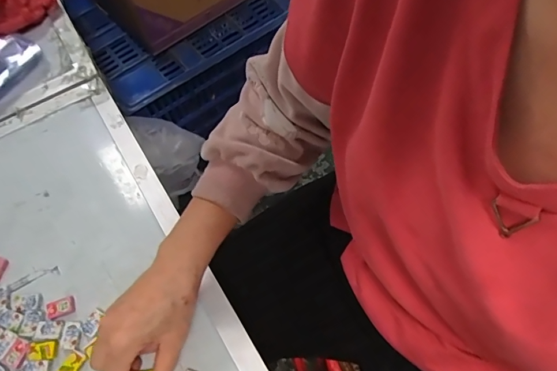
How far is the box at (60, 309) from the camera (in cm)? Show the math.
Opposite edges: (45, 313), (75, 303)
Actual size: about 3.2 cm
Size in the image = sqrt((75 - 45)^2 + (313 - 303)^2) = 32 px
Focal length: about 400 px
Depth = focal length * actual size / size in the image = 400 * 3.2 / 32 = 40.0 cm
